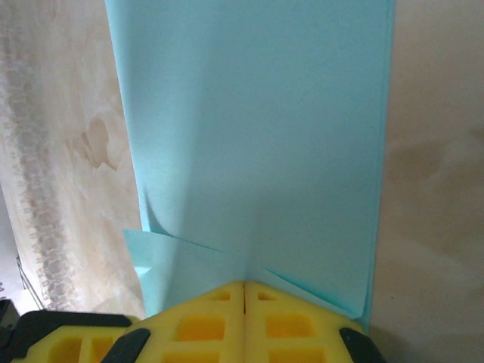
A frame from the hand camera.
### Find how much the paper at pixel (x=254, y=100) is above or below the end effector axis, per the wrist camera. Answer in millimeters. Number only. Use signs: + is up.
+59

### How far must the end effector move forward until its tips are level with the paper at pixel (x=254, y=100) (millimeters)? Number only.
10

